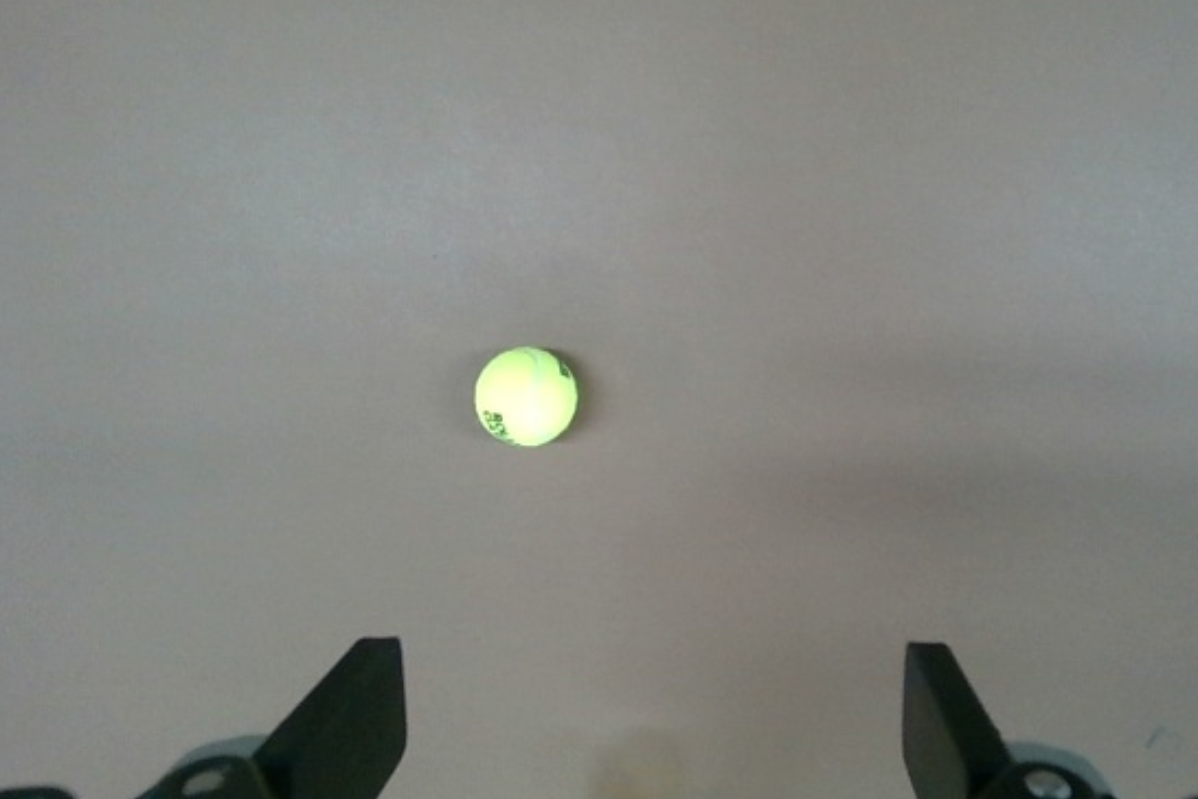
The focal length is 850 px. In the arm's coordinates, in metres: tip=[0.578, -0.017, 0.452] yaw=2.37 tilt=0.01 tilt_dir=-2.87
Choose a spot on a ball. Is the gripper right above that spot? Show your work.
Ball: pixel (527, 391)
Where the gripper would land: (689, 407)
Offset right in the image ≈ -0.107 m
Offset up in the image ≈ 0.019 m
Image right, in the arm's axes = (cos(yaw), sin(yaw)) = (cos(2.37), sin(2.37)) = (-0.717, 0.697)
Image up, in the arm's axes = (-sin(yaw), cos(yaw)) = (-0.697, -0.717)
Move = offset right × image right + offset up × image up = -0.107 × (-0.717, 0.697) + 0.019 × (-0.697, -0.717) = (0.063, -0.088) m
New position = tip + move = (0.578, -0.017) + (0.063, -0.088) = (0.641, -0.105) m
Distance to move = √(0.063² + (-0.088)²) = 0.108 m
Lined up (within 0.02 m)? 0.108 ≥ 0.02, so no
